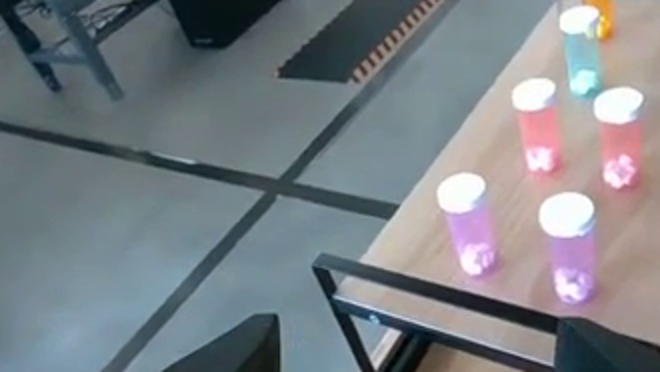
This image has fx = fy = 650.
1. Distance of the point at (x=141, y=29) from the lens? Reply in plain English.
4.23 meters.
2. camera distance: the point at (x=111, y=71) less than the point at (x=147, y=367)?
No
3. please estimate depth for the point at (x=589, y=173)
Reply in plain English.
I'd estimate 0.42 meters.
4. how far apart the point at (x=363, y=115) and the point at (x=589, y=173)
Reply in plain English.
Roughly 2.20 meters in a straight line.
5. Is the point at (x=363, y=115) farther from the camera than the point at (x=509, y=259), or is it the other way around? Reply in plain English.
The point at (x=363, y=115) is more distant.
